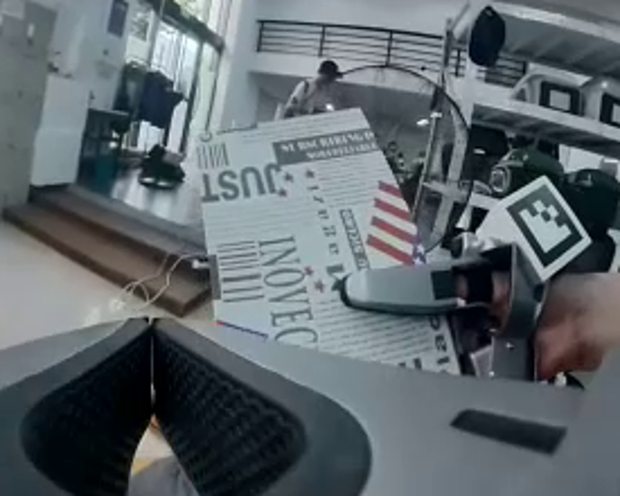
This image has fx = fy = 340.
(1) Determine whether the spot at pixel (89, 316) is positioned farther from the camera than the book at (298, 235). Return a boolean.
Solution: true
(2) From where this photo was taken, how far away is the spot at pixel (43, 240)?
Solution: Looks like 196.2 cm.
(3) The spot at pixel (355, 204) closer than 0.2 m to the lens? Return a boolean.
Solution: false
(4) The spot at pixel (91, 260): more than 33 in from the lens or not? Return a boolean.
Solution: true
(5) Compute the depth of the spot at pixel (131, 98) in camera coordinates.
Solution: Roughly 355.6 cm.
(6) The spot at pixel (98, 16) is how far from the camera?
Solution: 266.6 cm, roughly.
